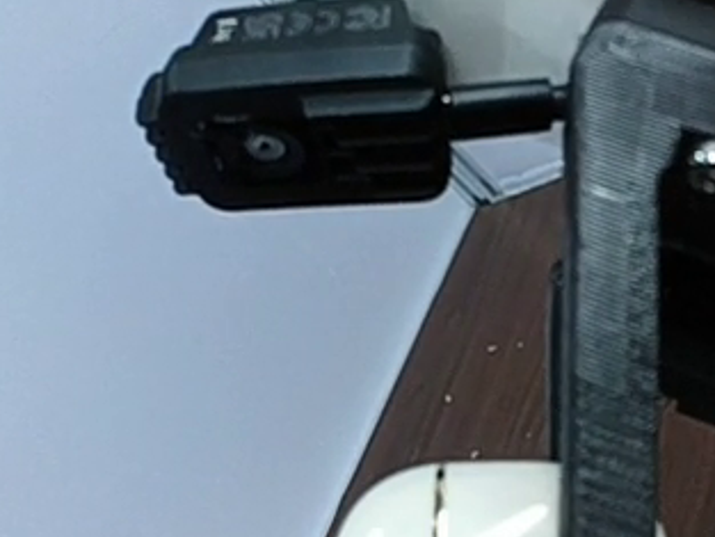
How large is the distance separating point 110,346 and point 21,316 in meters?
0.083

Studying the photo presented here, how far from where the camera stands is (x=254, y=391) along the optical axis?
712mm

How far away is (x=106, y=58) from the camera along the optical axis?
27.66 inches

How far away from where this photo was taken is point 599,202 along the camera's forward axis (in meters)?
0.084

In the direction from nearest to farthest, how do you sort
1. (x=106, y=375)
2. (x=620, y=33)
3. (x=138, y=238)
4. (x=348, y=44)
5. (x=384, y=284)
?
(x=620, y=33)
(x=348, y=44)
(x=106, y=375)
(x=138, y=238)
(x=384, y=284)

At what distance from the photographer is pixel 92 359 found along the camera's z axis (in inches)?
25.03

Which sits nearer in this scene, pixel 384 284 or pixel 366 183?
pixel 366 183

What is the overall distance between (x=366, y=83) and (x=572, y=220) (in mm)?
46

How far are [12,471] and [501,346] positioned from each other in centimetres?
43.0

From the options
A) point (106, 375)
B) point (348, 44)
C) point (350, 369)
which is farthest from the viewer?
point (350, 369)

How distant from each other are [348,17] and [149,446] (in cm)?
58.3

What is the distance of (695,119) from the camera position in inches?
3.24

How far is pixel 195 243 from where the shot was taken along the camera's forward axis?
0.716 meters

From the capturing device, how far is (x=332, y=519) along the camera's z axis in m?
0.697

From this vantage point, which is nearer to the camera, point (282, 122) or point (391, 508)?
point (391, 508)

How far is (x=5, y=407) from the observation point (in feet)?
1.916

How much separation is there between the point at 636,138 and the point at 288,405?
66.9cm

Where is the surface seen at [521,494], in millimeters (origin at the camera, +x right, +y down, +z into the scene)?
(19, 26, 85)

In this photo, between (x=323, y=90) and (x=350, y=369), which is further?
(x=350, y=369)

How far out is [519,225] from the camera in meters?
0.783

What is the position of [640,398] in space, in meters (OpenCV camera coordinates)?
(0.030, 0.014, 0.078)

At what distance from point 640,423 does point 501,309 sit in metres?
0.636

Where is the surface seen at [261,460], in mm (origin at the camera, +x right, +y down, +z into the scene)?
(-92, 176, 698)
